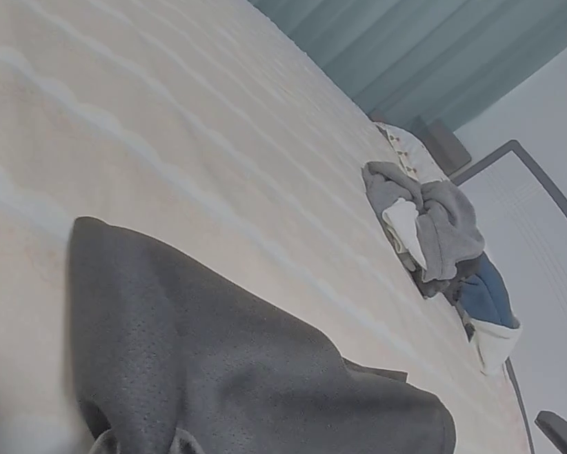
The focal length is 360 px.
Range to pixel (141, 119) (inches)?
7.9 inches
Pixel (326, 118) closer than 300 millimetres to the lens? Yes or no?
no
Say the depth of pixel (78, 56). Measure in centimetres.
18.5 centimetres
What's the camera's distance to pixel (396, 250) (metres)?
0.531 metres
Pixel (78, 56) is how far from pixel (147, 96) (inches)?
2.1 inches
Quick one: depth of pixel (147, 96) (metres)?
0.221 metres
